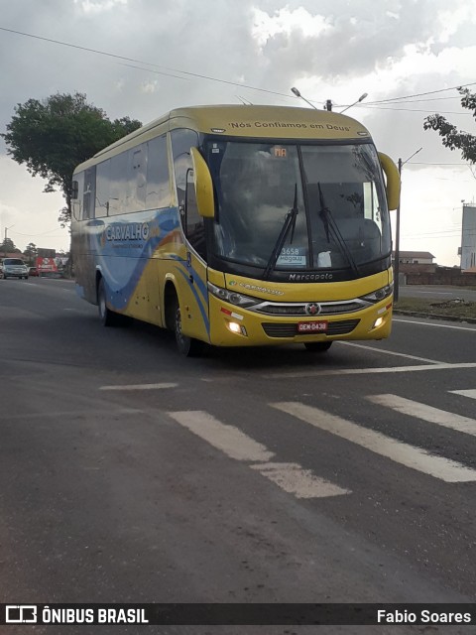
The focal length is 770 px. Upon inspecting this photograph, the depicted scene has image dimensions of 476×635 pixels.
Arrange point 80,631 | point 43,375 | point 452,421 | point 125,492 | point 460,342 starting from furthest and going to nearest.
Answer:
point 460,342 > point 43,375 > point 452,421 > point 125,492 > point 80,631

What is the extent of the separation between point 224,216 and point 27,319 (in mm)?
9318

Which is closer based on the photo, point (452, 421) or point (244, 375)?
point (452, 421)

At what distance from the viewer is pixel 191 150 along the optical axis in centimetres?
1013

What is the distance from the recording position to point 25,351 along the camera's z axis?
1223 cm

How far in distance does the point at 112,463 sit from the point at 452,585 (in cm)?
288

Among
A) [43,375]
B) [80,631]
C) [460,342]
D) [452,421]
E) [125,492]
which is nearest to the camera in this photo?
[80,631]

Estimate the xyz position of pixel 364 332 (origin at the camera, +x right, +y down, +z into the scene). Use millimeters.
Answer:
(1696, 206, 10328)

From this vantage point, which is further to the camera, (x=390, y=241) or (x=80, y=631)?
(x=390, y=241)

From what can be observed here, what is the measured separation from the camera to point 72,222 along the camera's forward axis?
62.6 feet

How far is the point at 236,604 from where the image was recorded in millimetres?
3518

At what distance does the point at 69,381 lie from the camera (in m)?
9.47

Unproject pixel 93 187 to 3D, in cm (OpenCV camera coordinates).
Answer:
(-318, -287, 1695)

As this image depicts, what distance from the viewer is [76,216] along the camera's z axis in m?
18.7

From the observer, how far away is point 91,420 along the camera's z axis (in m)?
7.30

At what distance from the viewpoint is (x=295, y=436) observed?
6656 millimetres

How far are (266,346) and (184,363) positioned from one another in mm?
2160

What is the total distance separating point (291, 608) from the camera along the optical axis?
11.4ft

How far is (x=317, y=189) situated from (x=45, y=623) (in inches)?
302

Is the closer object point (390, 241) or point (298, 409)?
point (298, 409)

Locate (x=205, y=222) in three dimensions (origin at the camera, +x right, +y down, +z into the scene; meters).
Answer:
(-0.42, -1.23, 9.99)

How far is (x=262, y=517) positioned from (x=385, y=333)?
6.39 metres

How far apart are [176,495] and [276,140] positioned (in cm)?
632
